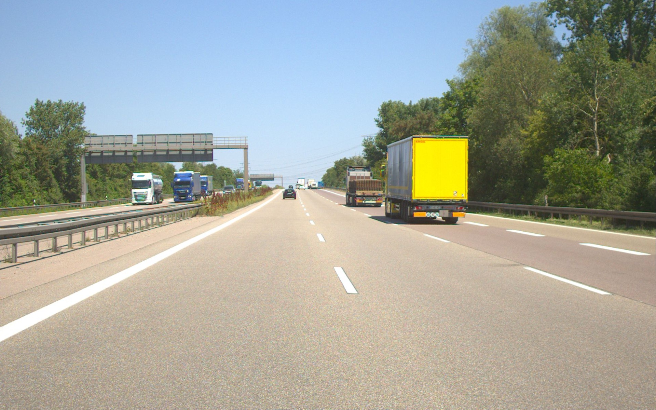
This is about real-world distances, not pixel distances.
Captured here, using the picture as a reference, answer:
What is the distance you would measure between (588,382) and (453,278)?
10821 millimetres

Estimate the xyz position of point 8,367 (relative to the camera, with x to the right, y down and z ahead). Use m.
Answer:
(-2.69, 1.41, 9.91)

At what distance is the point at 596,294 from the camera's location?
17618 mm

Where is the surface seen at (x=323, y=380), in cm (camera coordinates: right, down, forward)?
(-2, 143, 939)

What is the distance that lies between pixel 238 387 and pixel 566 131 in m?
62.5

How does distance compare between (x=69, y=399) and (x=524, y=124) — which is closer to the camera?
(x=69, y=399)

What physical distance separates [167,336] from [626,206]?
42.9m

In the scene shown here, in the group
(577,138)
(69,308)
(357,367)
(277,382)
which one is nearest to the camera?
(277,382)

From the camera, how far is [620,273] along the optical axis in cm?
2213

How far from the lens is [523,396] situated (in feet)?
28.8

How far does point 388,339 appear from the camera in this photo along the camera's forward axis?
474 inches

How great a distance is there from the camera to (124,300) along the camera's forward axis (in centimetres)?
1607

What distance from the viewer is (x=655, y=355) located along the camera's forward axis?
1100 cm

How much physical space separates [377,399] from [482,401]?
766 mm

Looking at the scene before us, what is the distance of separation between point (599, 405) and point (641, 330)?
4727 mm

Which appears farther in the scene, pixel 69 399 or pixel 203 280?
pixel 203 280

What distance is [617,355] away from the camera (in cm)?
1104

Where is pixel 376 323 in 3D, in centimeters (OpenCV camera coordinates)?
(58, 140, 1348)

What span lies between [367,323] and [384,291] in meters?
4.34

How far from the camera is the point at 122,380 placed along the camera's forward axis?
9299 mm

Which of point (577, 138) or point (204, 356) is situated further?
point (577, 138)

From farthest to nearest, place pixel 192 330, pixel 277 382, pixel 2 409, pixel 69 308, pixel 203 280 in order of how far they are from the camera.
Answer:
pixel 203 280 → pixel 69 308 → pixel 192 330 → pixel 277 382 → pixel 2 409

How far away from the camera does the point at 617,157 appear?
62.3 meters
